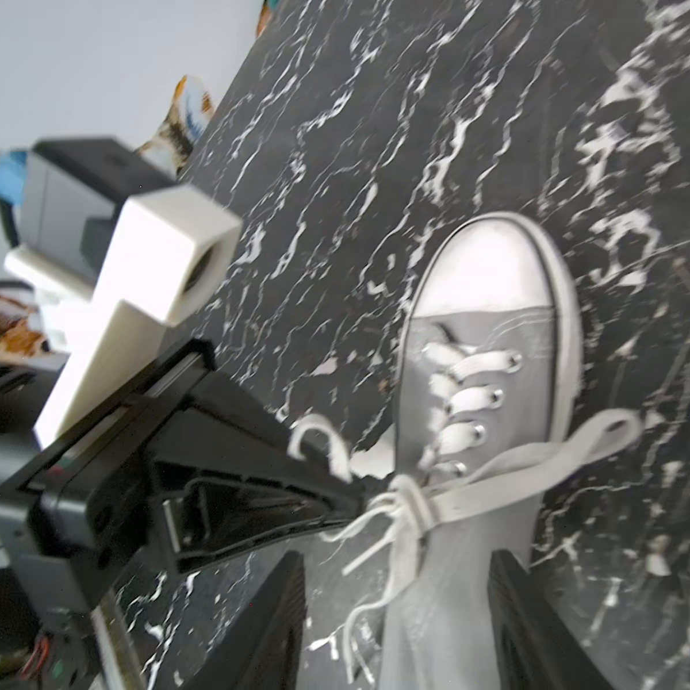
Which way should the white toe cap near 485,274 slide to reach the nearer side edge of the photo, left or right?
right
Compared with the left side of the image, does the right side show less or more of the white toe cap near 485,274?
more
